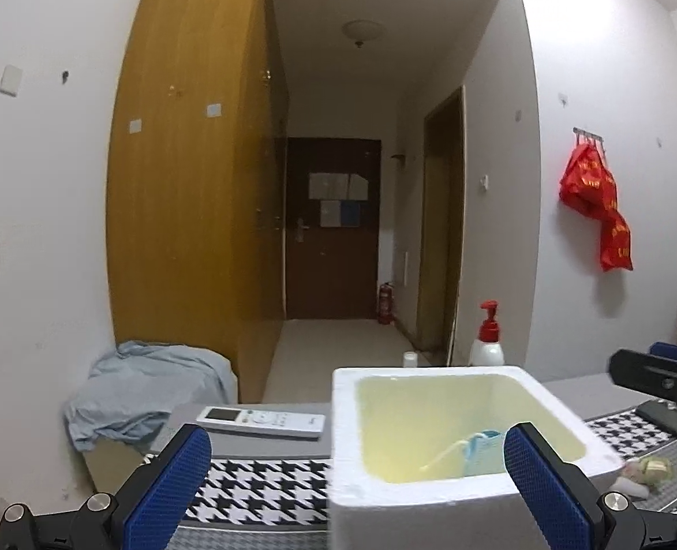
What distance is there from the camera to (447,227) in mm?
2863

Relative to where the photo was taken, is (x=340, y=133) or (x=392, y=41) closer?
(x=392, y=41)

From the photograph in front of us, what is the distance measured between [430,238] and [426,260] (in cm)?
18.9

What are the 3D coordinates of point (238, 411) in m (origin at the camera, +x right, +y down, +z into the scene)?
(-0.155, 0.205, 0.499)

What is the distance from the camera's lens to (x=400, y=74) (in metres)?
3.065

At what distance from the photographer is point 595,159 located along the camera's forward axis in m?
1.230

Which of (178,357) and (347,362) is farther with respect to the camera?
(347,362)

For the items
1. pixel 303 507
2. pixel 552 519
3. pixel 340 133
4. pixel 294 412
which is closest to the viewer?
pixel 552 519

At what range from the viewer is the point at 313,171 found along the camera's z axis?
12.586 ft

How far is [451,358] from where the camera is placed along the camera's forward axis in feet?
7.442

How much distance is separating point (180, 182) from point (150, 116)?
0.357 m

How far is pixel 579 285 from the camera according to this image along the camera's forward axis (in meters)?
1.389

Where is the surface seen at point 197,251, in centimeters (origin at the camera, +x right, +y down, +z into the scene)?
(-57.0, -10.7, 136.0)

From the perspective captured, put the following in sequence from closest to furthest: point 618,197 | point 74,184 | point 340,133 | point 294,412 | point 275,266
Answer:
point 294,412
point 74,184
point 618,197
point 275,266
point 340,133

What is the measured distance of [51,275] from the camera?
0.926m

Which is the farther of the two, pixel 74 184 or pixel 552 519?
pixel 74 184

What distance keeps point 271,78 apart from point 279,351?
7.124 ft

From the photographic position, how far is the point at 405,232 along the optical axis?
346.1cm

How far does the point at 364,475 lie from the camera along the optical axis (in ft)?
0.523

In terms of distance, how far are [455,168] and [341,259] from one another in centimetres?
191.9

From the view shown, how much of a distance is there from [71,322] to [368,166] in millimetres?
3402

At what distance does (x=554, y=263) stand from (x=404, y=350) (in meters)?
1.862

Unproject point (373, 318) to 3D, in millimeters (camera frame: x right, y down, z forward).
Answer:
(406, 505, 4072)
